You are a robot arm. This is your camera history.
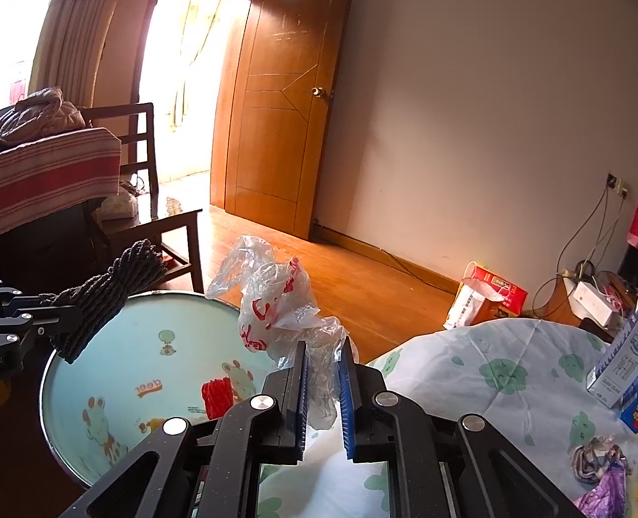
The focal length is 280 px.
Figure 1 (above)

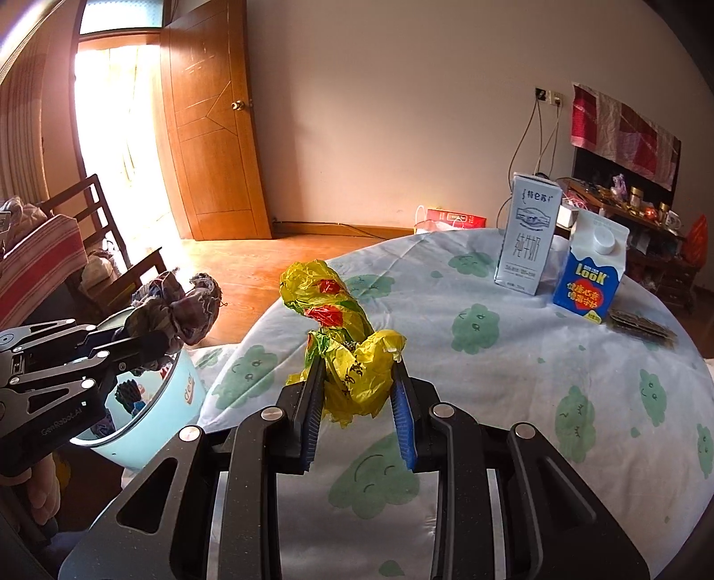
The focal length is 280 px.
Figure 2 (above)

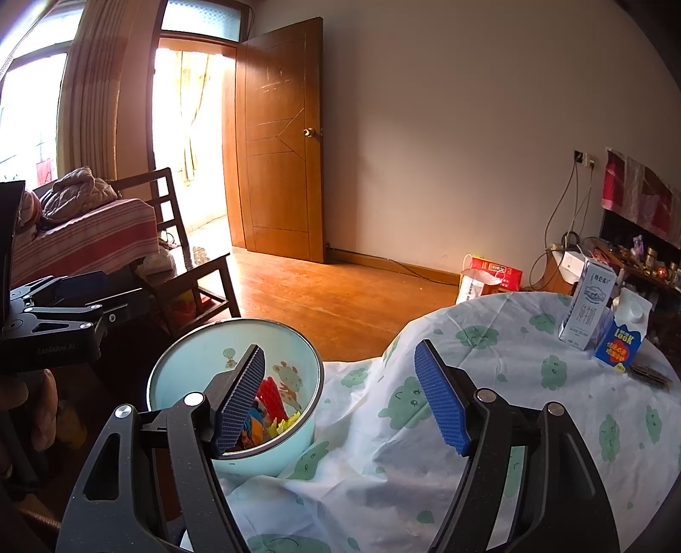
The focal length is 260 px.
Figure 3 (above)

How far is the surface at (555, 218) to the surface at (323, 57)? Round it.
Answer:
about 74 inches
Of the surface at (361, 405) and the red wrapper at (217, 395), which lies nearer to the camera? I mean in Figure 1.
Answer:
the surface at (361, 405)
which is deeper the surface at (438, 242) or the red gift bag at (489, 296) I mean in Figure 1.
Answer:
the surface at (438, 242)
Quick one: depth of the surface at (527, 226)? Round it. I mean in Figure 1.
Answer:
about 49 inches
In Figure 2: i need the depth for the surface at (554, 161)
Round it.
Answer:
about 44 inches
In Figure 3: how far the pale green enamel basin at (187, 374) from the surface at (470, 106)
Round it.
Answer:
about 70 inches
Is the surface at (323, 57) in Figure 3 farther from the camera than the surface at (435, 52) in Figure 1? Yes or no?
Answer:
yes
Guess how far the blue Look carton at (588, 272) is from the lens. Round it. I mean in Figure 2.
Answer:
about 8 inches
